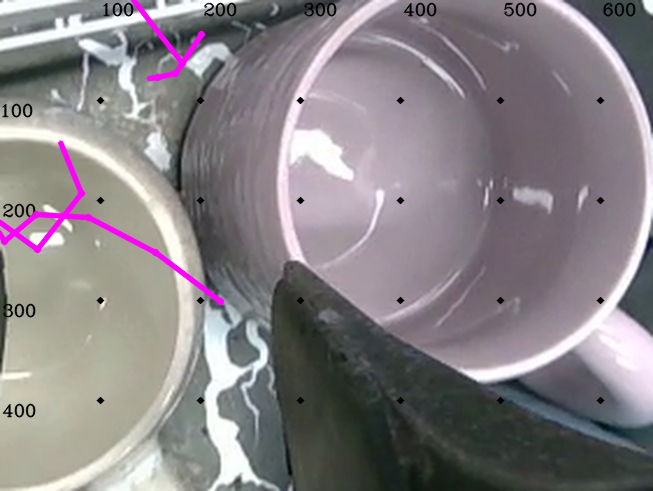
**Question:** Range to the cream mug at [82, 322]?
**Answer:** 20.8 centimetres

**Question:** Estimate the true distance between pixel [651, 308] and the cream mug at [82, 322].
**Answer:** 15.9 centimetres

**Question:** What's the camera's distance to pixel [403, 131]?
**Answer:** 28.9 centimetres

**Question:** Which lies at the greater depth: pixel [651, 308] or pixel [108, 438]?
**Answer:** pixel [651, 308]

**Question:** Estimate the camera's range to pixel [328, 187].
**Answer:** 28.3 centimetres

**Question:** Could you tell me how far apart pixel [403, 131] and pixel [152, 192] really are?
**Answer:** 12.1 centimetres

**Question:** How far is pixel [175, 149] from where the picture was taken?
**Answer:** 27.2 centimetres

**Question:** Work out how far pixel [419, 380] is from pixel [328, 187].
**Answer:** 18.8 centimetres

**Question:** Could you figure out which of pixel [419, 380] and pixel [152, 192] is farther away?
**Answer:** pixel [152, 192]

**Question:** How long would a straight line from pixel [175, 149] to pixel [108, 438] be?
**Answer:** 10.9 centimetres

